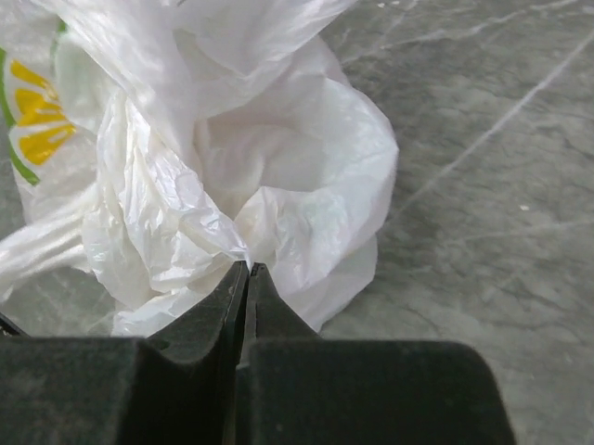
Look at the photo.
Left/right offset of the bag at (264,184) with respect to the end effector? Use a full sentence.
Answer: Lining my fingers up with the bag takes a sideways move of 0.5 cm to the right.
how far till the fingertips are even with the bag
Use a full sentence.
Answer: Along the tool axis, the bag sits beyond the tool tip by 5.8 cm.
